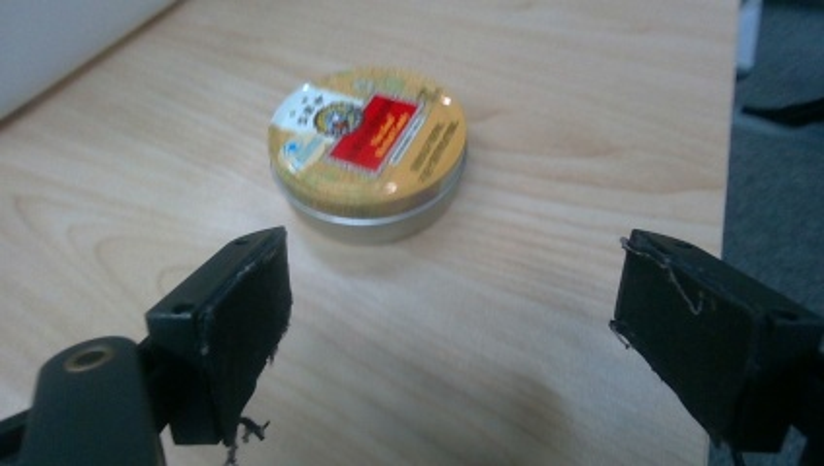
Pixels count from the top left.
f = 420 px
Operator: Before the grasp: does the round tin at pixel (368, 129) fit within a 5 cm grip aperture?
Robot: Nope.
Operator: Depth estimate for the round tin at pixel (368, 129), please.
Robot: Roughly 14.8 cm.
